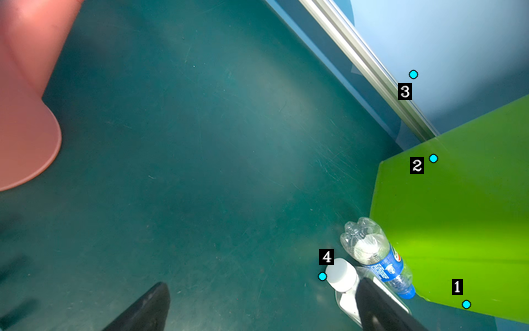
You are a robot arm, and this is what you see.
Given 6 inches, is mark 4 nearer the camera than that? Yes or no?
No
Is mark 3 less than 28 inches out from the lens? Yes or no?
Yes
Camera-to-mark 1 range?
It's roughly 12.3 inches from the lens.
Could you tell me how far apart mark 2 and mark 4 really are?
10.8 inches or so.
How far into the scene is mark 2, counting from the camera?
It's about 12.7 inches away.
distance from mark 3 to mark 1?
About 16.3 inches, straight-line.
